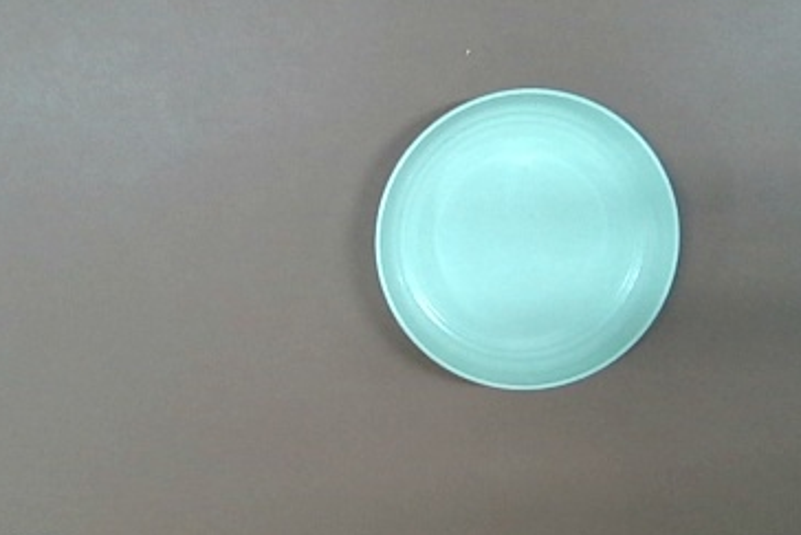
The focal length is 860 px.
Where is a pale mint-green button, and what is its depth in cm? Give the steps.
Position in the image: (529, 214)
Edges: (377, 238), (678, 238)
Span in pixels = 678 − 377 = 301 px
True span ≈ 18.3 cm
Depth = focal length × true span / span in pixels = 860 × 18.3 / 301 = 52.3 cm
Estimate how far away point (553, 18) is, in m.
0.52
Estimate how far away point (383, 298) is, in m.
0.55
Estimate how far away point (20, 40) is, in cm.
53.3
